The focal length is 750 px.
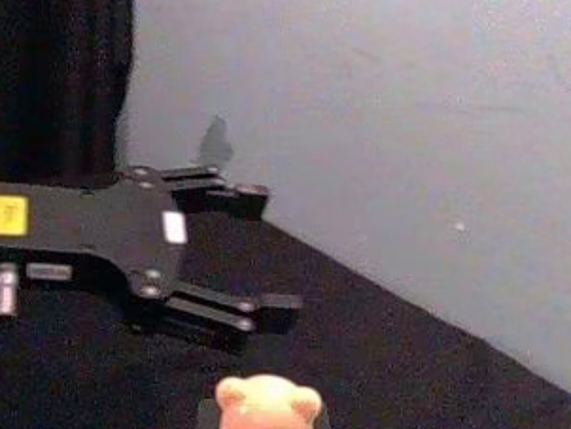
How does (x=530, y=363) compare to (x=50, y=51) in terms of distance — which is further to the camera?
(x=50, y=51)

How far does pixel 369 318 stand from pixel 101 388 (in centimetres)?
21.6

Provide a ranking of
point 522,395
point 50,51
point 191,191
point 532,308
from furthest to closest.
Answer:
point 50,51
point 532,308
point 522,395
point 191,191

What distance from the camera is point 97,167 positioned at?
37.49 inches

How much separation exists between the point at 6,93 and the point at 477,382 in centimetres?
65.7

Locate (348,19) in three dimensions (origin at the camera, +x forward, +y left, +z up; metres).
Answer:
(0.626, -0.053, 0.164)

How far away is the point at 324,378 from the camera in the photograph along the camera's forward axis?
19.22 inches

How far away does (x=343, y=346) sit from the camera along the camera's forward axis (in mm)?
530

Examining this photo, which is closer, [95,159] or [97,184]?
[97,184]

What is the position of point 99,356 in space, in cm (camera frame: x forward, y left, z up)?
(48.0, 12.2, -9.2)

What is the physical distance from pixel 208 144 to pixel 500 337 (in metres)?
0.391

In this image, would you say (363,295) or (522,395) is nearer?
(522,395)

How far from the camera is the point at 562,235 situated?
1.653ft

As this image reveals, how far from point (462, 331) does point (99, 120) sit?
56.0cm

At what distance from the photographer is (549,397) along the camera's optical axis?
0.493 meters

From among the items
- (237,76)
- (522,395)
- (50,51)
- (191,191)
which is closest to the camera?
(191,191)

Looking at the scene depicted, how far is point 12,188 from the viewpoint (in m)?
0.328

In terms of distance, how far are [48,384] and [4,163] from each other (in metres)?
0.535

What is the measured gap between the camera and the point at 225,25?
2.500ft

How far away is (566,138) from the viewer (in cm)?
49.1

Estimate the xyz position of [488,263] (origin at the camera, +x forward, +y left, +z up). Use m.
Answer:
(0.552, -0.146, -0.035)

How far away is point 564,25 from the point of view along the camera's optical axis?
48.0 centimetres

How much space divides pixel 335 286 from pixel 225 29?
306 millimetres
